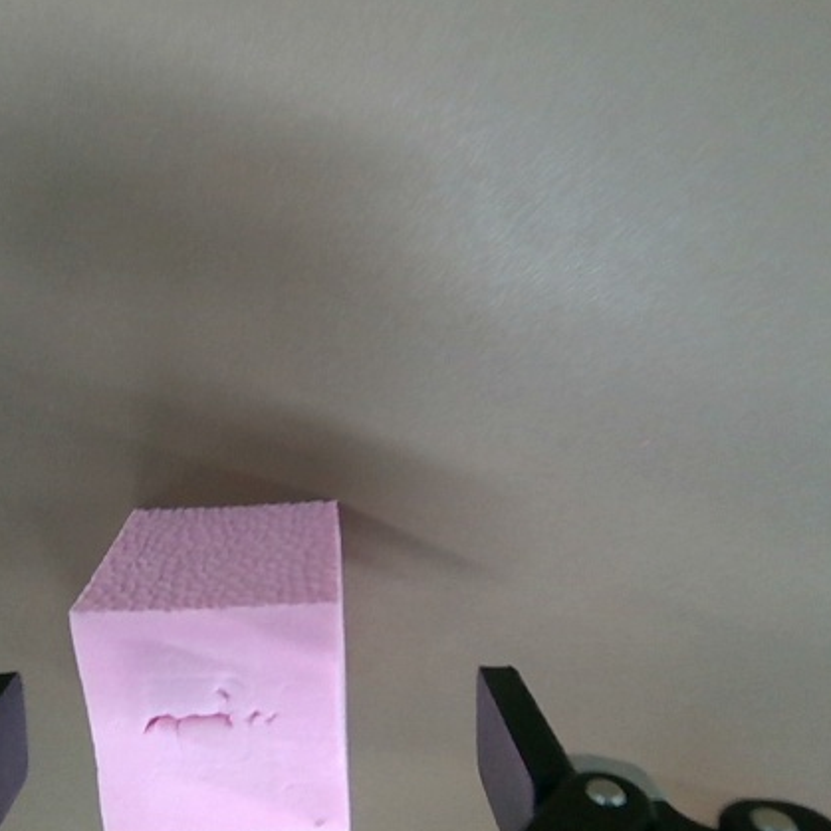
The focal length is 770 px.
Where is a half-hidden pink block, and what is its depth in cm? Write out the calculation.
Pixel: (207, 619)
Opposite edges: (82, 679), (344, 668)
Apparent size = sqrt((344 - 82)**2 + (679 - 668)**2) = 262 px
Real size ~ 5.4 cm
Depth = focal length * real size / apparent size = 770 * 5.4 / 262 = 15.9 cm
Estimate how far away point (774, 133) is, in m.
0.189
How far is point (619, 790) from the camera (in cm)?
10.3
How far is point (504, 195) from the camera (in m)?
0.195
